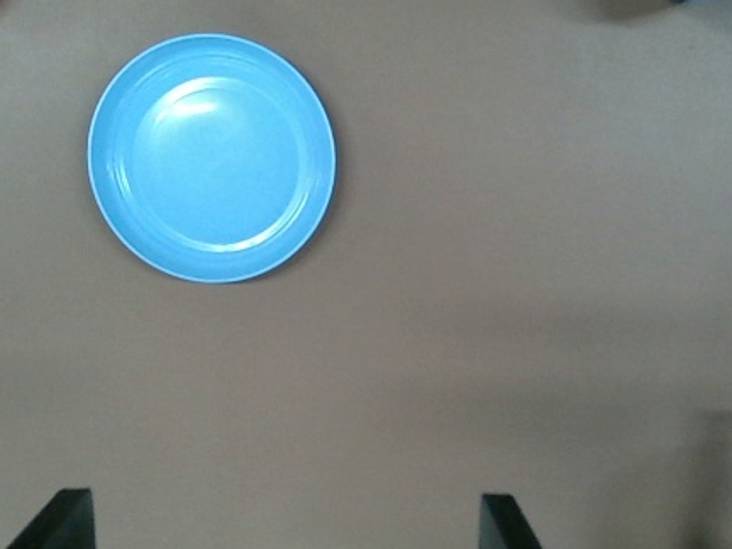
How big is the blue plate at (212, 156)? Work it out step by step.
True span ≈ 20.2 cm
Edge pixels: (87, 159), (336, 159)
Apparent span = 336 - 87 = 249 px
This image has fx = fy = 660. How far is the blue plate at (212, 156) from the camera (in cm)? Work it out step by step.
Depth = focal length × true span / apparent span = 660 × 20.2 / 249 = 53.5 cm
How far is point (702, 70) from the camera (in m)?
0.545
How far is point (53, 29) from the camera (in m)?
0.529
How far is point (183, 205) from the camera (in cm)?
55.0
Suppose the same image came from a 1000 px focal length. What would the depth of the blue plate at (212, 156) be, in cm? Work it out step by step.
Depth = focal length × true span / apparent span = 1000 × 20.2 / 249 = 81.1 cm
